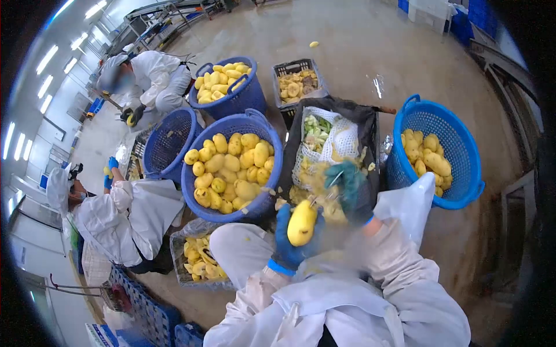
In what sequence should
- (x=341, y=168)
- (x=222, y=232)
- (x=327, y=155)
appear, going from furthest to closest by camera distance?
(x=327, y=155) > (x=222, y=232) > (x=341, y=168)

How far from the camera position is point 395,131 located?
52.5 cm

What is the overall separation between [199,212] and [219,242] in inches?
9.14

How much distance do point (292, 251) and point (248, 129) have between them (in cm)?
58.3

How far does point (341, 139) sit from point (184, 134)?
1.025 metres

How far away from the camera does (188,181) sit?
0.704 m

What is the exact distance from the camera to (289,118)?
93.0cm

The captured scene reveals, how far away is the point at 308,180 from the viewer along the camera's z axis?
73.5 cm

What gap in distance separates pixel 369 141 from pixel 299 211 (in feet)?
1.430

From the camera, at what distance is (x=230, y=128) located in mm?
764

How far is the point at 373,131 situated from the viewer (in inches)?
23.79

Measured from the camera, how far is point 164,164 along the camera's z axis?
1.040 metres

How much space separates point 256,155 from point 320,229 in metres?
0.449

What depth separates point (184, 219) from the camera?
108.5 centimetres

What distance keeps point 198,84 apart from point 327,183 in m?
1.023

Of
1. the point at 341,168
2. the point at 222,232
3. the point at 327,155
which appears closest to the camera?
the point at 341,168

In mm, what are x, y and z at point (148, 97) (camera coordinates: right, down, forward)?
(-798, -496, 799)

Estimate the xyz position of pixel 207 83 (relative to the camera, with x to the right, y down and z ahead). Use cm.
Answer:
(-41.2, -55.5, 88.7)

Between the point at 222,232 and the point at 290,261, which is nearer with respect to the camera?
the point at 290,261

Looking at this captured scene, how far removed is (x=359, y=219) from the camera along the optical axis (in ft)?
1.069

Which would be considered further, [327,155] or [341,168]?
[327,155]

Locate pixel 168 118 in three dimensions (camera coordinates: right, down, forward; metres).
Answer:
(-0.702, -0.379, 0.948)
